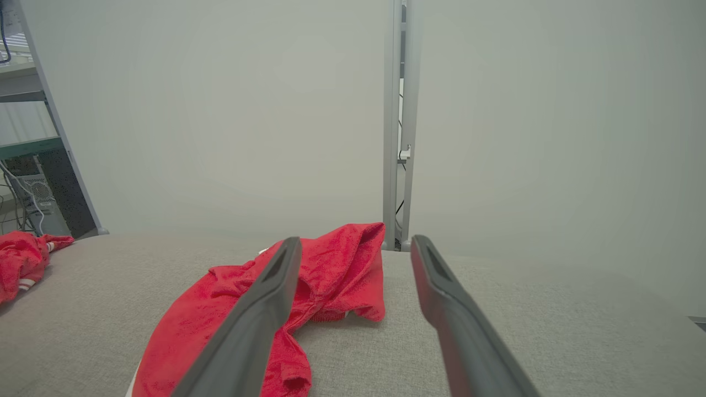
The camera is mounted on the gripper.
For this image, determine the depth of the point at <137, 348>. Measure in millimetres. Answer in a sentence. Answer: In camera coordinates, the point at <137, 348> has a depth of 264 mm.
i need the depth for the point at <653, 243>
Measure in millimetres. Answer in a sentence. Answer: From the lens, the point at <653, 243> is about 621 mm away.
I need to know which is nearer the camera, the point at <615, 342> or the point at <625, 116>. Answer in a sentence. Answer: Between the point at <615, 342> and the point at <625, 116>, the lens is nearest to the point at <615, 342>.
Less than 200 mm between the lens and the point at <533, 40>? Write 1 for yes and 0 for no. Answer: 0
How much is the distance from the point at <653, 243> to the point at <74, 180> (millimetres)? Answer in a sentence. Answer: The actual distance between the point at <653, 243> and the point at <74, 180> is close to 2362 mm.
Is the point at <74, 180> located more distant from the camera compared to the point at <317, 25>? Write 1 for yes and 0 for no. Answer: 1
